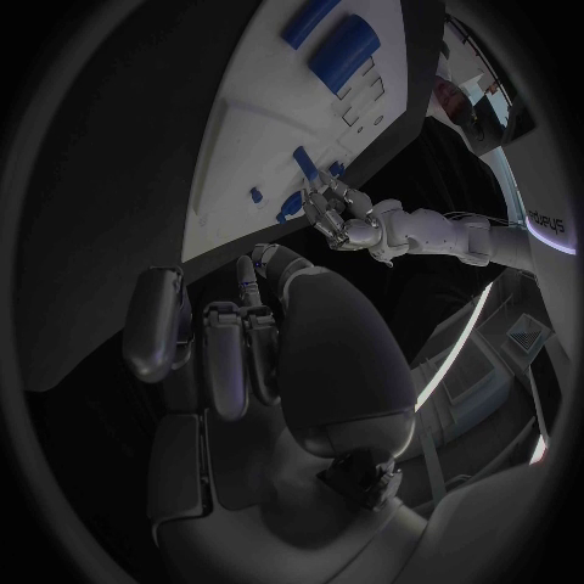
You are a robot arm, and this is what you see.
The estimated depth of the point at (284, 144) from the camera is 16 centimetres.
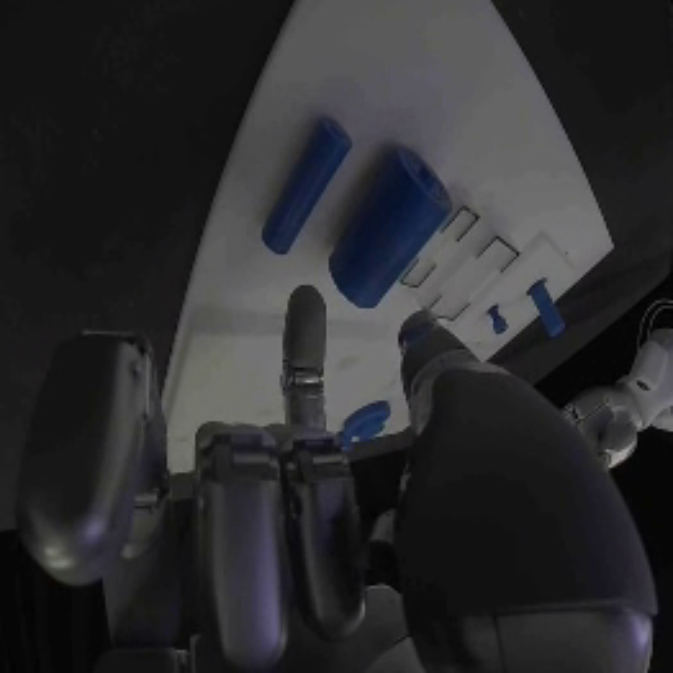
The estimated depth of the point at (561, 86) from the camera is 14 centimetres.
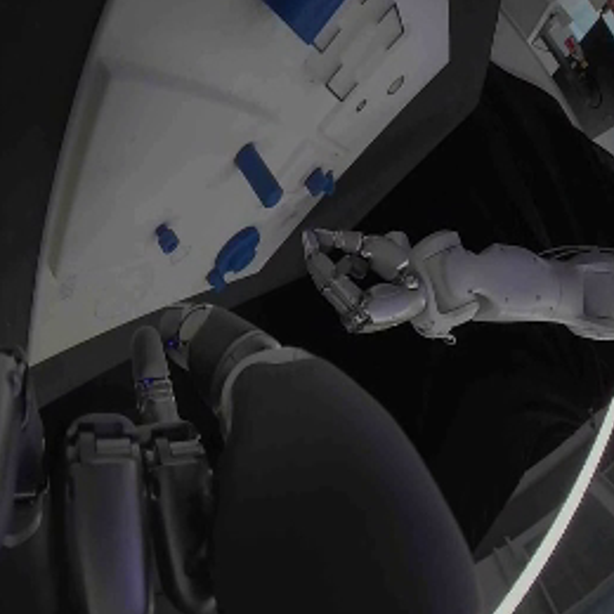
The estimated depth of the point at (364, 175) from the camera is 54 centimetres.
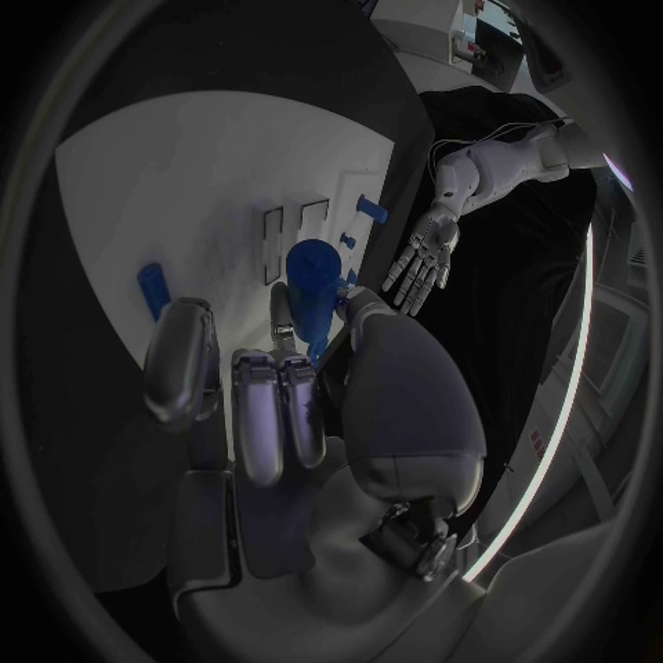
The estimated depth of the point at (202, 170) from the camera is 7 centimetres.
